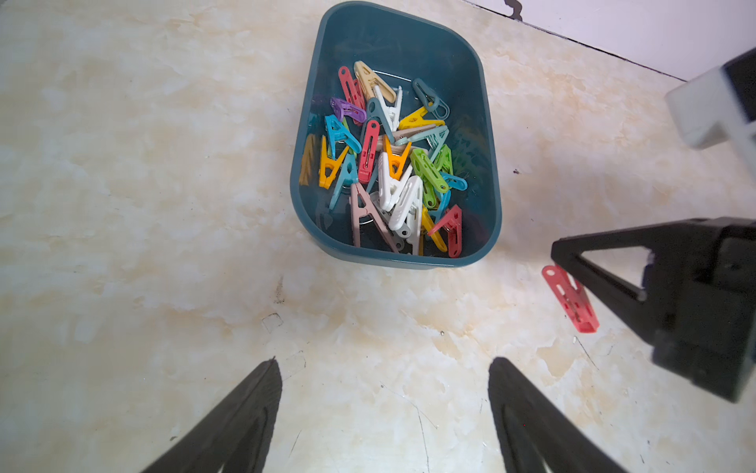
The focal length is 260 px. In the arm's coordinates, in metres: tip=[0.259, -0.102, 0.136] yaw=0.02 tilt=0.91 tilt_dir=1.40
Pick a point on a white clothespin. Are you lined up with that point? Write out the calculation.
White clothespin: at (390, 186)
Spot straight below the gripper: (342, 365)
Error right in the picture ≈ 0.031 m
Error up in the picture ≈ 0.132 m
Picture right, in the arm's axes = (cos(yaw), sin(yaw)) = (cos(0.02), sin(0.02)) = (1.000, 0.020)
Picture up, in the arm's axes = (-sin(yaw), cos(yaw)) = (-0.020, 1.000)
Move = error right * picture right + error up * picture up = 0.031 * (1.000, 0.020) + 0.132 * (-0.020, 1.000) = (0.028, 0.133) m
New position = tip + move = (0.259, -0.102) + (0.028, 0.133) = (0.287, 0.031) m
Distance to move = sqrt(0.028^2 + 0.133^2) = 0.136 m
Lined up (within 0.02 m)? 0.136 >= 0.02, so no
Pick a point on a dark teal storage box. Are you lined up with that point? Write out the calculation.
Dark teal storage box: at (410, 48)
Spot straight below the gripper: (342, 365)
Error right in the picture ≈ 0.055 m
Error up in the picture ≈ 0.298 m
Picture right, in the arm's axes = (cos(yaw), sin(yaw)) = (cos(0.02), sin(0.02)) = (1.000, 0.020)
Picture up, in the arm's axes = (-sin(yaw), cos(yaw)) = (-0.020, 1.000)
Move = error right * picture right + error up * picture up = 0.055 * (1.000, 0.020) + 0.298 * (-0.020, 1.000) = (0.049, 0.299) m
New position = tip + move = (0.259, -0.102) + (0.049, 0.299) = (0.308, 0.197) m
Distance to move = sqrt(0.049^2 + 0.299^2) = 0.303 m
Lined up (within 0.02 m)? 0.303 >= 0.02, so no
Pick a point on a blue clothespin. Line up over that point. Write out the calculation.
Blue clothespin: at (340, 133)
Spot straight below the gripper: (342, 365)
Error right in the picture ≈ -0.015 m
Error up in the picture ≈ 0.184 m
Picture right, in the arm's axes = (cos(yaw), sin(yaw)) = (cos(0.02), sin(0.02)) = (1.000, 0.020)
Picture up, in the arm's axes = (-sin(yaw), cos(yaw)) = (-0.020, 1.000)
Move = error right * picture right + error up * picture up = -0.015 * (1.000, 0.020) + 0.184 * (-0.020, 1.000) = (-0.019, 0.184) m
New position = tip + move = (0.259, -0.102) + (-0.019, 0.184) = (0.240, 0.082) m
Distance to move = sqrt((-0.019)^2 + 0.184^2) = 0.185 m
Lined up before moving (within 0.02 m)? 0.185 >= 0.02, so no
